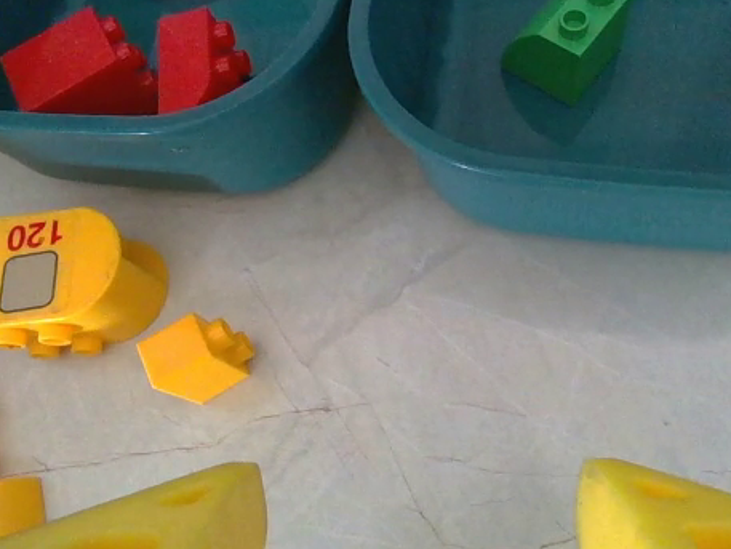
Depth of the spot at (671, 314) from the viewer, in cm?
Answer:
Looks like 18.9 cm.
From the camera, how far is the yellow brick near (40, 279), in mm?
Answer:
203 mm.
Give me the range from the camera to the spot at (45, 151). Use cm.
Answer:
Roughly 20.5 cm.
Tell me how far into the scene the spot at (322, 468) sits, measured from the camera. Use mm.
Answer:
About 196 mm.
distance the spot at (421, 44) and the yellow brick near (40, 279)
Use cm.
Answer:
Roughly 14.8 cm in a straight line.
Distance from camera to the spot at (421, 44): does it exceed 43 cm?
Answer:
No.
